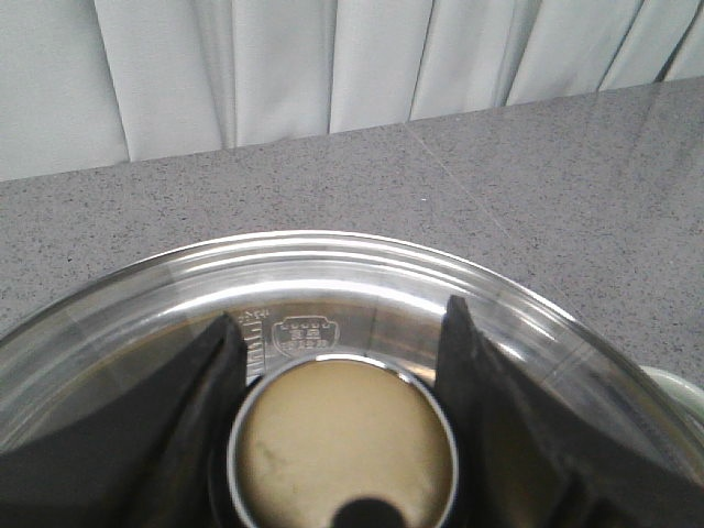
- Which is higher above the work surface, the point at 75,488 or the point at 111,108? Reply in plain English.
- The point at 75,488 is higher.
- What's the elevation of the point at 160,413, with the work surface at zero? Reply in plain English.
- Its height is 21.1 centimetres.
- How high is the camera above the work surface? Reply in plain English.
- The camera is at 28.4 centimetres.
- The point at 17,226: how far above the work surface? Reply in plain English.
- It's 0.0 centimetres up.
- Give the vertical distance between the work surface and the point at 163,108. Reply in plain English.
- Its height is 5.0 centimetres.
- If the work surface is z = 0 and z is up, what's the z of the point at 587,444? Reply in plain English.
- It's 21.6 centimetres up.
